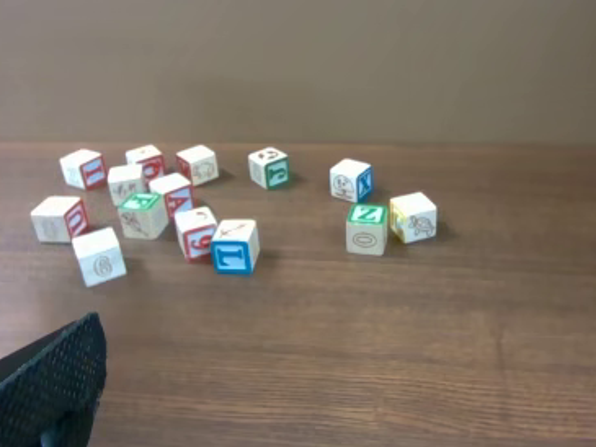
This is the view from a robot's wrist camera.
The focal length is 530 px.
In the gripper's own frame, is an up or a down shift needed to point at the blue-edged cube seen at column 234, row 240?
down
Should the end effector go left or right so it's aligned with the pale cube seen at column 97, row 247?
left
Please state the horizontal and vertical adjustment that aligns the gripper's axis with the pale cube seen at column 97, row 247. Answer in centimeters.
left: 20 cm, down: 16 cm
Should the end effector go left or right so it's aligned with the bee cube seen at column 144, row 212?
left
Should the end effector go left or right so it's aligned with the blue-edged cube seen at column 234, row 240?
left
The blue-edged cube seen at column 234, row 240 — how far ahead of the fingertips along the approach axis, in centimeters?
roughly 27 cm
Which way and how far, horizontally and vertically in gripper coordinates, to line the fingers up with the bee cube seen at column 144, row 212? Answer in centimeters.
left: 19 cm, down: 16 cm
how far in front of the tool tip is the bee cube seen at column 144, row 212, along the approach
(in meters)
roughly 0.32 m
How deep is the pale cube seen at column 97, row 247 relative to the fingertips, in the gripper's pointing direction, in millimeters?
roughly 262 mm
